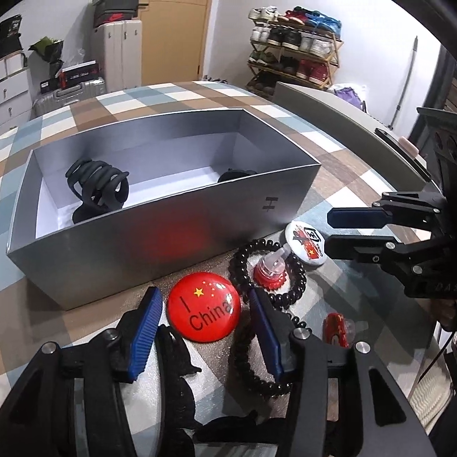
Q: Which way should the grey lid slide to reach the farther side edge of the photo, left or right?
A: left
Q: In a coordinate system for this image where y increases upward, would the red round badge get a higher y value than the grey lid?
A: no
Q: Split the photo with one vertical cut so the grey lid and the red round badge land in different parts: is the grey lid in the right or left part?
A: right
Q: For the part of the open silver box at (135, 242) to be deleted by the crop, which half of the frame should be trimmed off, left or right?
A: left
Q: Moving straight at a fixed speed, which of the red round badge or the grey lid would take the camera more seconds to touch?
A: the grey lid
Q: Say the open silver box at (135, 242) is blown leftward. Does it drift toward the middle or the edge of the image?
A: the edge
